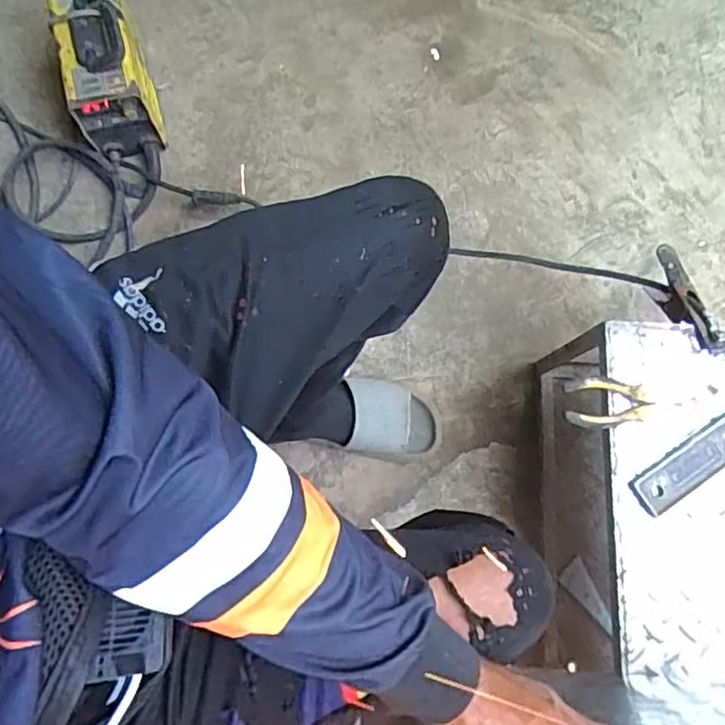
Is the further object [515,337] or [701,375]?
[515,337]

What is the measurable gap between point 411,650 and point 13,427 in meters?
0.254

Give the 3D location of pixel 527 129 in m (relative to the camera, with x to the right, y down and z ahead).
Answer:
(0.292, -0.412, 1.054)

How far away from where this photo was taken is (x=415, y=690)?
0.385m

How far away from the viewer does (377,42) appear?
3.419ft

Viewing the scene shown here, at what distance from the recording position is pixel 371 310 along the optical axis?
1.789ft

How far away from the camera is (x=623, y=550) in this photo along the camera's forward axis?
0.665m

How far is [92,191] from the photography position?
101.2cm

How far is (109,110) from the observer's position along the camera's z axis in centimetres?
87.6

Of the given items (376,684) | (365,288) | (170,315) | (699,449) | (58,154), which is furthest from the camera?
(58,154)

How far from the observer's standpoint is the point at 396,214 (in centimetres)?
51.3

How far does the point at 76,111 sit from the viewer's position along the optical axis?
2.840 feet

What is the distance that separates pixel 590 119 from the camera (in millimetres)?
1062

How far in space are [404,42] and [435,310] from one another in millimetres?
482

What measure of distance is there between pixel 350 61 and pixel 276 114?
0.543ft

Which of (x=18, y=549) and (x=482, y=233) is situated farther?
(x=482, y=233)

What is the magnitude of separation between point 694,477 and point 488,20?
2.789ft

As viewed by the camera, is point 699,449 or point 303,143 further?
point 303,143

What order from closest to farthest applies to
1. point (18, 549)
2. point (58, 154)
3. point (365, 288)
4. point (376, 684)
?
point (18, 549) < point (376, 684) < point (365, 288) < point (58, 154)

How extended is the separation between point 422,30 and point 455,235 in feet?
1.246

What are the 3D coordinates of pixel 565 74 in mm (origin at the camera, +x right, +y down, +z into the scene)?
(372, -529, 1082)

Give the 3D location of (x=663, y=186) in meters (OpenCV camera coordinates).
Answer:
(0.534, -0.312, 1.057)

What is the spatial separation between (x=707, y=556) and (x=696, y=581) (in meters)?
0.028
